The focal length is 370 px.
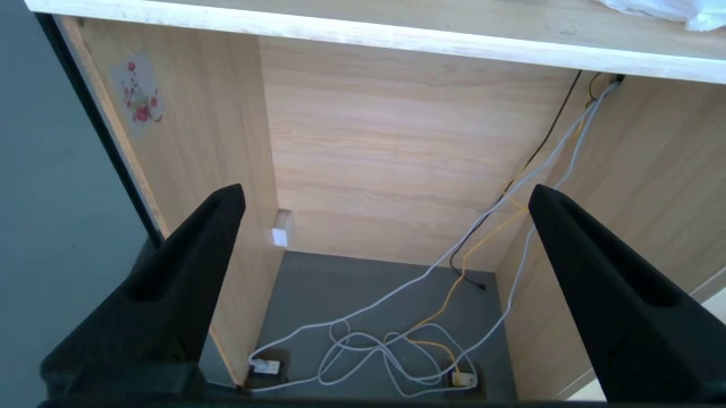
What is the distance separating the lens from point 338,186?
113.4 cm

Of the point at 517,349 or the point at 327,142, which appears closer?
the point at 327,142

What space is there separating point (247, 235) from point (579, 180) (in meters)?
0.805

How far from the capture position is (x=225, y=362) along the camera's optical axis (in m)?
0.889

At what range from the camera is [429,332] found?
1.221 meters

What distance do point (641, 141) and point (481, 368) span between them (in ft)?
2.516

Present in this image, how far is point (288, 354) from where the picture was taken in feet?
3.782

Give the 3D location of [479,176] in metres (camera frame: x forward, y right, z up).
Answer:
(1.078, 0.323, 0.109)

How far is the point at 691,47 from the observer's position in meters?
0.315

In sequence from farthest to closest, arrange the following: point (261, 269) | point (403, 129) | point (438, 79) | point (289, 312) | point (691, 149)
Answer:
point (289, 312), point (261, 269), point (403, 129), point (438, 79), point (691, 149)

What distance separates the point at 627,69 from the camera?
303 millimetres

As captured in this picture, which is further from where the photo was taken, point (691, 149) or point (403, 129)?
point (403, 129)

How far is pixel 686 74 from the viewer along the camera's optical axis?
0.302m

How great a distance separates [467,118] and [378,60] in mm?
266

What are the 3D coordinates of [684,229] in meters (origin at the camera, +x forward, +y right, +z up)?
(0.627, 0.520, -0.022)

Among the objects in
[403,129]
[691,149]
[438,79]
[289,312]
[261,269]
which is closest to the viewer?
[691,149]

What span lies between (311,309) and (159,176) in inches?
32.88

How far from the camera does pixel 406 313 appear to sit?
4.123 ft

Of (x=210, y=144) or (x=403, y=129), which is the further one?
(x=403, y=129)

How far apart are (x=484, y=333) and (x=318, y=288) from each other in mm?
559

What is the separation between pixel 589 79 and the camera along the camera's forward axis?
2.789 ft

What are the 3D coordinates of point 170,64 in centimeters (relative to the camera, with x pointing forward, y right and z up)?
(50.0, -25.4, 19.9)

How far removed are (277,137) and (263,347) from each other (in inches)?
24.52
